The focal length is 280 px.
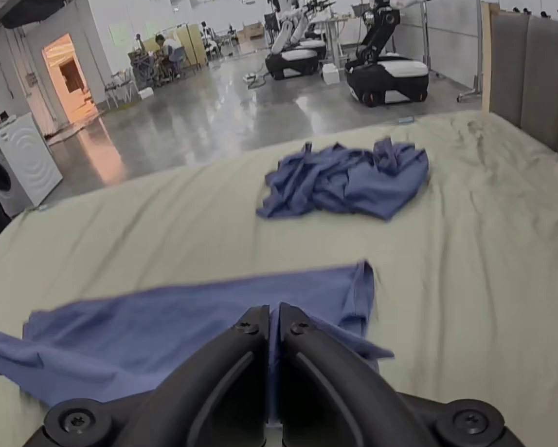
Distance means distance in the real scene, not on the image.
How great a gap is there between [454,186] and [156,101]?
523.1cm

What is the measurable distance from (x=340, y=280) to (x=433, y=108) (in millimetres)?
2158

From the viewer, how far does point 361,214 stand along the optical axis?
0.490 meters

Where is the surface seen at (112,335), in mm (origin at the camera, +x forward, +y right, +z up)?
(377, -267, -188)

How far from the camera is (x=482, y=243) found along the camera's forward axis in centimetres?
37.0

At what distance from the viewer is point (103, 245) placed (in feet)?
1.885

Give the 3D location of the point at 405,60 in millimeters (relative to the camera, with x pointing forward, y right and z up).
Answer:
(1972, 1124, 1398)

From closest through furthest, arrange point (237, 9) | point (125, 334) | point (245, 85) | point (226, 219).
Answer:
point (125, 334), point (226, 219), point (245, 85), point (237, 9)

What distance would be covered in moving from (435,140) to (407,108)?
1.653 m

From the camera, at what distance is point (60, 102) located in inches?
204.25

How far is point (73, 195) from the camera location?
205.3cm

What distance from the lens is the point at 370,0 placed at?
1.758 meters

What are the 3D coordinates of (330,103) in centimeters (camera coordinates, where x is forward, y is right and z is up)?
(237.0, 48.4, 110.1)

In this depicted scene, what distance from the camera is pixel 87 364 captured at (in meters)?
0.326

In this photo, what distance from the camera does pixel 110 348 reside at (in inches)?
14.09

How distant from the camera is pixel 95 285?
47.4 cm

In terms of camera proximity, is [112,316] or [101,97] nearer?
[112,316]

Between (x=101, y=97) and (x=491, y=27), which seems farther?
(x=101, y=97)

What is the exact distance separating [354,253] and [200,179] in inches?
18.39

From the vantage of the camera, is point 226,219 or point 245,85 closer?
point 226,219

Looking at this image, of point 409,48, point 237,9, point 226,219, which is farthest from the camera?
point 237,9

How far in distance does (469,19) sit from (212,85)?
3.962 m

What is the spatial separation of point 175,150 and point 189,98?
2.091 metres
